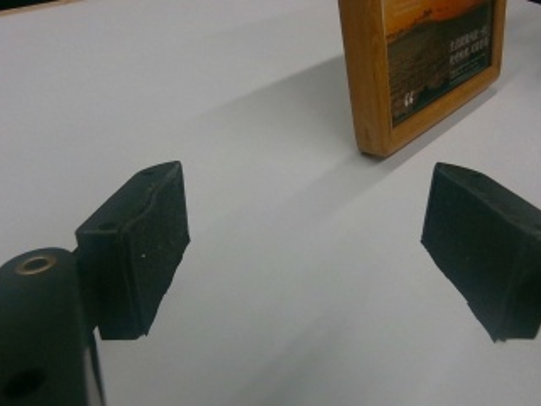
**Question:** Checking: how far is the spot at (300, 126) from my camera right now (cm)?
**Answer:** ~25.5 centimeters

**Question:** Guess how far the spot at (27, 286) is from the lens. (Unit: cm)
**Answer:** ~6.8 centimeters

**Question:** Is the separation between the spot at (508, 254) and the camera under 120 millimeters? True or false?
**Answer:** true

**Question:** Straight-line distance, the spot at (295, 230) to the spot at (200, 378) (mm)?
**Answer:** ~83 millimeters

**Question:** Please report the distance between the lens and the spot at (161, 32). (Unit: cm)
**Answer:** ~34.9 centimeters

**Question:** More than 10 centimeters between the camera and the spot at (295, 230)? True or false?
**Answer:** true

